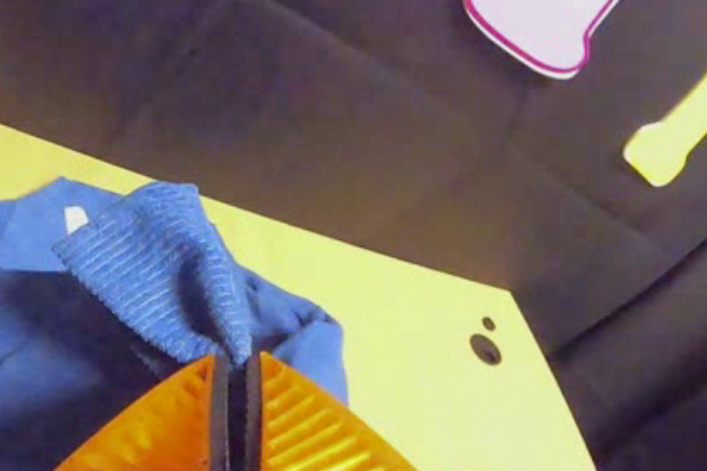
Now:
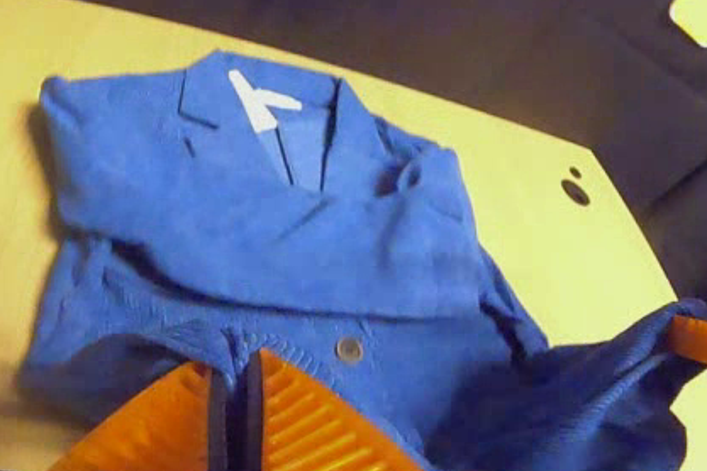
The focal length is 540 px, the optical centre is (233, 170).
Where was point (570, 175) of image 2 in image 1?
[482, 327]
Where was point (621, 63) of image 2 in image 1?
[556, 206]
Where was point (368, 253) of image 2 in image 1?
out of view
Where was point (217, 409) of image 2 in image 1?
on the gripper
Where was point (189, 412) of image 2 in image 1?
on the gripper
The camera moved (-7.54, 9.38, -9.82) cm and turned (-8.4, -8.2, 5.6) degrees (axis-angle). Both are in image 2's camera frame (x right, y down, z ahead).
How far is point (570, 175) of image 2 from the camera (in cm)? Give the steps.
Match in image 1: (482, 327)
Lens distortion: too large to triangulate
Depth by eye ≈ 65.9 cm
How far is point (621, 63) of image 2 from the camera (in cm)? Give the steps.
Match in image 1: (556, 206)
Lens distortion: too large to triangulate
Depth by eye ≈ 58.5 cm
